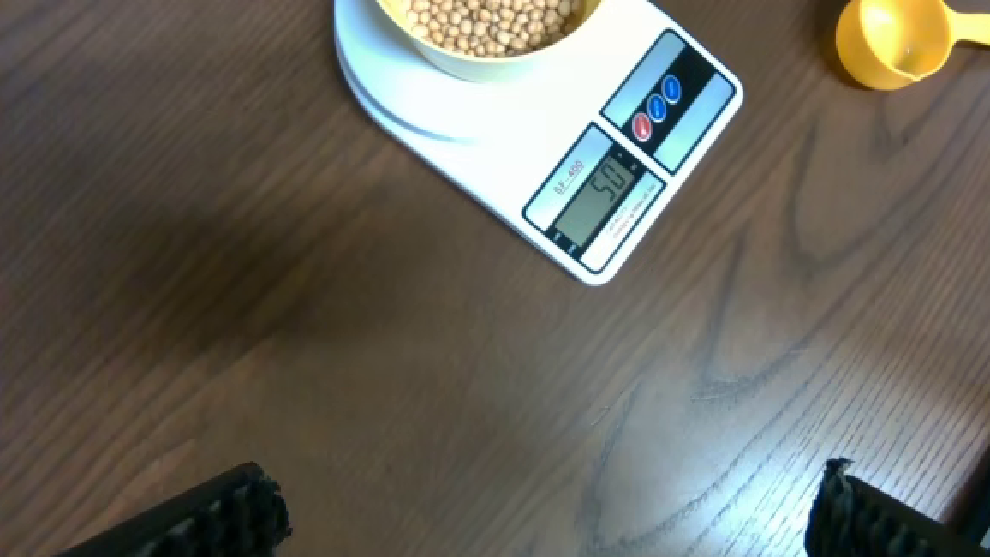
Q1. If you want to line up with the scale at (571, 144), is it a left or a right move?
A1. right

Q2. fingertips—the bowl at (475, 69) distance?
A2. 0.225 m

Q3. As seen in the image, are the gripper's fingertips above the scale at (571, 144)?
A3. no

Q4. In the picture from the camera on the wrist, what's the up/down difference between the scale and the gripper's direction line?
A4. up by 0.018 m

